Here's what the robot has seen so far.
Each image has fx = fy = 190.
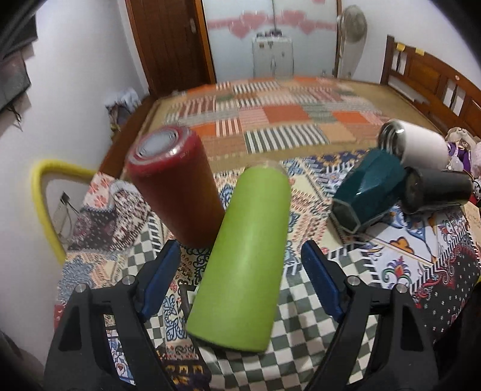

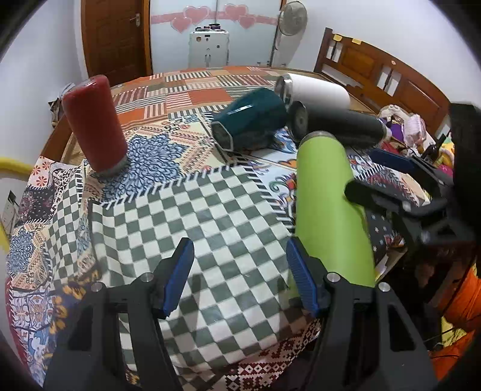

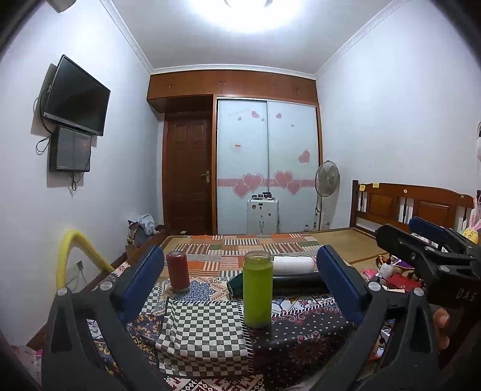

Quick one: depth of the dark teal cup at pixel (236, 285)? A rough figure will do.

Roughly 45 centimetres

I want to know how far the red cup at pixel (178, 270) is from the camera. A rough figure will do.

Roughly 46 centimetres

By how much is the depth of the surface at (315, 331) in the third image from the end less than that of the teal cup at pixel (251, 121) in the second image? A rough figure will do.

8 centimetres

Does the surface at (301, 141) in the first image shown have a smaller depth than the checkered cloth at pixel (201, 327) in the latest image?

No

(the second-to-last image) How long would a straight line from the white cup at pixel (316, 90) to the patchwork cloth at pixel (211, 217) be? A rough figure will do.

Roughly 26 centimetres

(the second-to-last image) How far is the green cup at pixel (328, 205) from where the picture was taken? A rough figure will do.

Roughly 13 centimetres

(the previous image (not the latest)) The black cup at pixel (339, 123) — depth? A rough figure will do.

Roughly 23 centimetres

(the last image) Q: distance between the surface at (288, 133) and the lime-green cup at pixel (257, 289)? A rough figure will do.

Roughly 241 centimetres

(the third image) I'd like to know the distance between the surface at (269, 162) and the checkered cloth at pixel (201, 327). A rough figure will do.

Roughly 227 centimetres

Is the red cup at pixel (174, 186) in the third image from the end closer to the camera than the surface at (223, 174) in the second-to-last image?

Yes

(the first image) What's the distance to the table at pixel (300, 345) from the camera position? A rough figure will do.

Roughly 12 centimetres

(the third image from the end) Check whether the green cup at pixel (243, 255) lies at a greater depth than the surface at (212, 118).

No

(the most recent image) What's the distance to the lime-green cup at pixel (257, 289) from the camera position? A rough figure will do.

Roughly 32 centimetres

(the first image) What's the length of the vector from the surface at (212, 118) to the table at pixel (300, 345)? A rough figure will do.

Roughly 80 centimetres

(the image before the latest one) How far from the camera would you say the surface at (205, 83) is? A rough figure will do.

Roughly 85 centimetres

